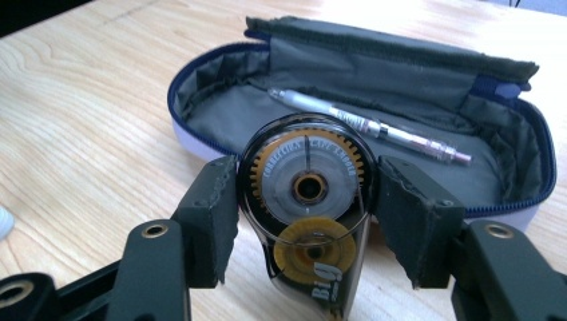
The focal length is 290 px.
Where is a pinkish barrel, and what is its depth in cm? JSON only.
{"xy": [368, 125], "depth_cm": 20.0}
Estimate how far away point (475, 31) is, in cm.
30.3
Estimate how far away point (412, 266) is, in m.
0.074
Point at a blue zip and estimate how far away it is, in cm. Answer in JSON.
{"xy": [221, 100], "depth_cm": 22.6}
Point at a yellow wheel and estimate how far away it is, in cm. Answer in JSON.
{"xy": [301, 248], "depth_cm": 9.2}
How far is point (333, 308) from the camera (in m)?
0.099
